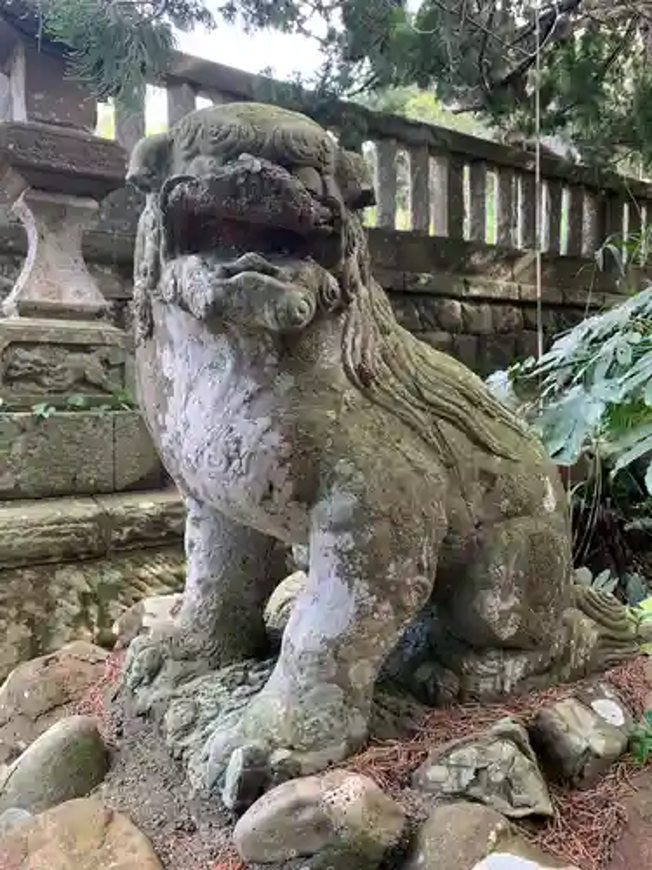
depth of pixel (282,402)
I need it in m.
1.44 meters.
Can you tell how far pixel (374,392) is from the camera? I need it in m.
1.49 meters.
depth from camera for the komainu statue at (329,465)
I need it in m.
1.45 meters.
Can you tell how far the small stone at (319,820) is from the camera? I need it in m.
1.33 meters.
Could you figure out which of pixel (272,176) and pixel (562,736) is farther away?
Pixel (562,736).
